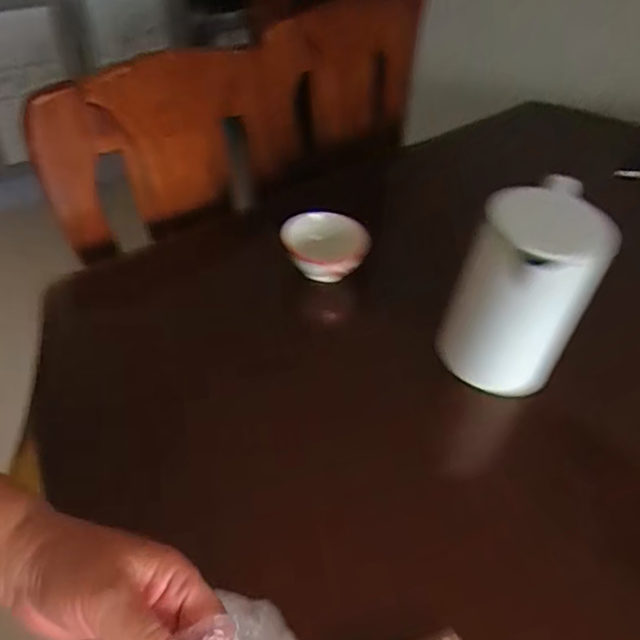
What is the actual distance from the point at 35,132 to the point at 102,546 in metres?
0.78

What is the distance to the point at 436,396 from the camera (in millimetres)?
952

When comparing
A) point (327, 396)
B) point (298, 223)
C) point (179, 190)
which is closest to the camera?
point (298, 223)

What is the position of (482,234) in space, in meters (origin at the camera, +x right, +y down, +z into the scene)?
(0.182, -0.096, 0.625)

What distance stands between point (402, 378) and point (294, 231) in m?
0.31

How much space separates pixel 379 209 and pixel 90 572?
48.14 inches

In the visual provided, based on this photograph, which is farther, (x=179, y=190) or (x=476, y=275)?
(x=179, y=190)

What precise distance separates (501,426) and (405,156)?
637 millimetres

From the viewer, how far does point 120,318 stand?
1.06 metres

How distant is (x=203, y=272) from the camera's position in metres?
1.09

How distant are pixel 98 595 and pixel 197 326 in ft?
2.93

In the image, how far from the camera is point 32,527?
28.3 cm

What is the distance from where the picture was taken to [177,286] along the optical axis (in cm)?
107.0

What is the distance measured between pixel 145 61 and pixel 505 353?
636 mm

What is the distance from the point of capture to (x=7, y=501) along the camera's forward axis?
293mm

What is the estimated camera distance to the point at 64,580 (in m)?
0.26

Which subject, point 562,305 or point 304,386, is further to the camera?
point 304,386

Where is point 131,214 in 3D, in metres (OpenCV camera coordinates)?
(-0.358, -0.201, 1.061)

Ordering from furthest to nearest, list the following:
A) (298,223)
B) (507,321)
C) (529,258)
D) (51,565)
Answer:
(298,223)
(507,321)
(529,258)
(51,565)

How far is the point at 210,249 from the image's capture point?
1.03 metres

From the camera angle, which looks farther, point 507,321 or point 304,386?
point 304,386

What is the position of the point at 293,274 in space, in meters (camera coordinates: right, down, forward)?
(-0.053, -0.092, 1.123)

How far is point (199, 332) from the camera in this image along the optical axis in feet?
3.58
